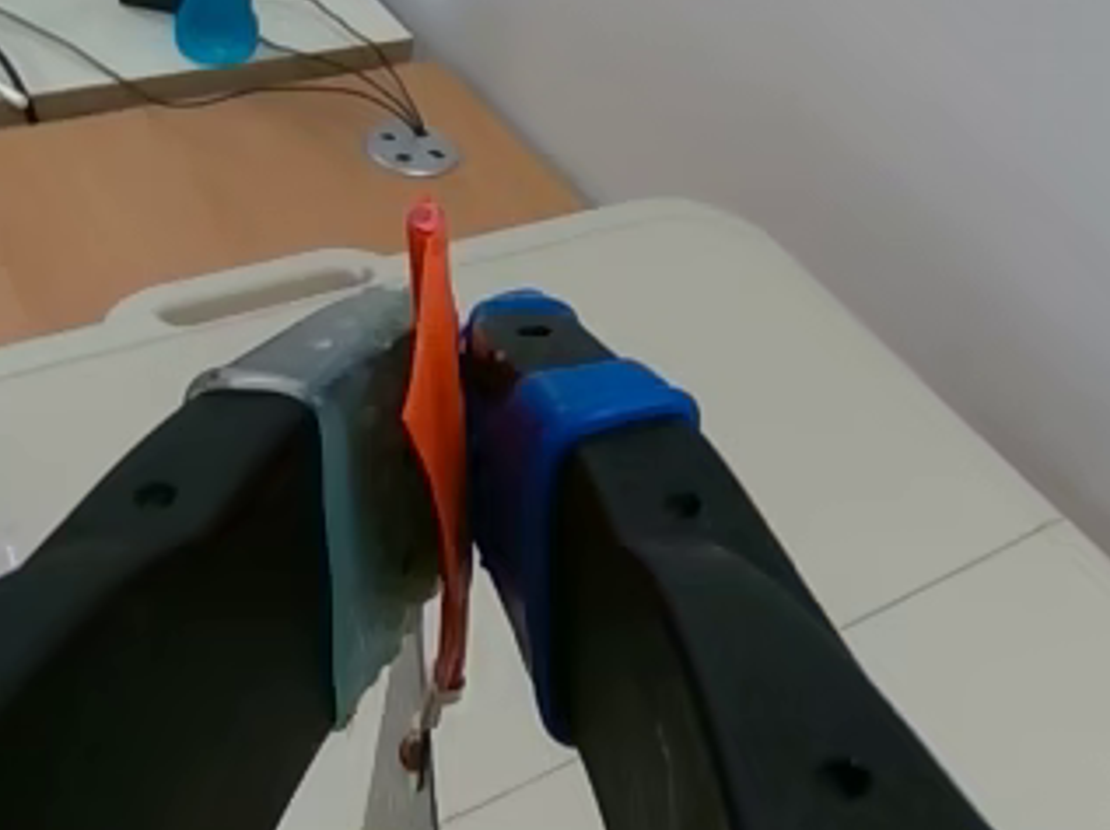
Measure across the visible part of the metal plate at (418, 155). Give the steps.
Physical size ≈ 7.4 cm
Opposite edges: (370, 138), (457, 164)
Apparent size = √((457 − 370)² + (164 − 138)²) = 91 px
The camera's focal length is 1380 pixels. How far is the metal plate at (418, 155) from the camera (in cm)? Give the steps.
Depth = focal length × physical size ÷ apparent size = 1380 × 7.4 ÷ 91 = 112.2 cm
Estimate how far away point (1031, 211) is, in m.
0.759
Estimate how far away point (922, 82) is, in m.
0.800
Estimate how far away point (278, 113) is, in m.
1.111
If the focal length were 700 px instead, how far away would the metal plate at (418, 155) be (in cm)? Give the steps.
Depth = focal length × physical size ÷ apparent size = 700 × 7.4 ÷ 91 = 56.9 cm
